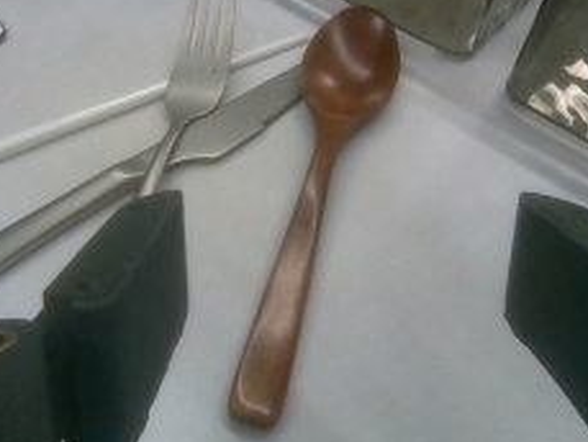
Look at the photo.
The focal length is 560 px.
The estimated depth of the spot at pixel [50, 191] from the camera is 8.1 in.
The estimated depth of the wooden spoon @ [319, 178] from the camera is 7.9 in.
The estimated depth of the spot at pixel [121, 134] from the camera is 8.8 in.
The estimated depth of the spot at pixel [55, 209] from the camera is 7.7 in.
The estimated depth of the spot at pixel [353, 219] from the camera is 8.0 in.
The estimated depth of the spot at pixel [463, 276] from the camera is 7.6 in.
